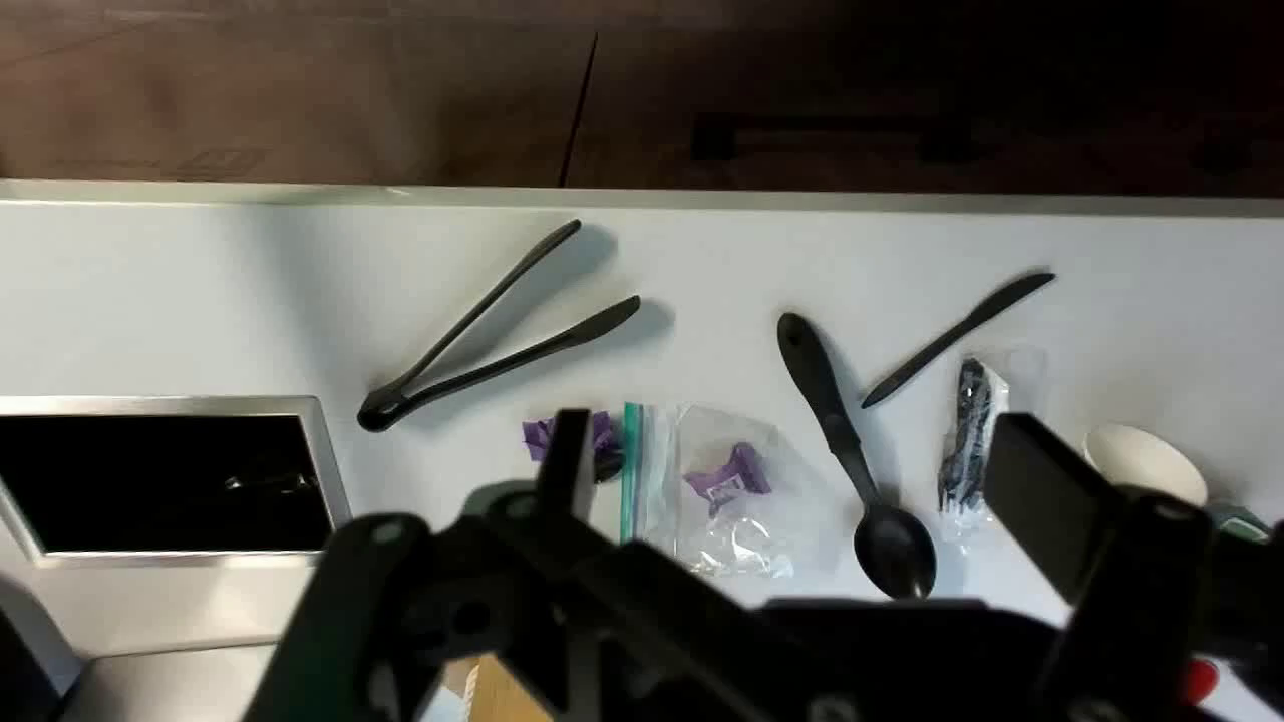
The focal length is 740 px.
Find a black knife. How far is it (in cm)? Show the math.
Position in the image: (1027, 284)
Endpoints: (863, 399), (1042, 271)
Span in pixels = sqrt((1042 - 863)^2 + (399 - 271)^2) = 220 px
True span: about 15.1 cm
Distance = focal length * true span / span in pixels = 740 * 15.1 / 220 = 50.8 cm
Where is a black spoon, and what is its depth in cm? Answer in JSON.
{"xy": [889, 539], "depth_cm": 62.2}
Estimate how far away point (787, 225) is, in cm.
48.6
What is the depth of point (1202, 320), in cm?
53.6
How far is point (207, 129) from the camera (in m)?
0.645
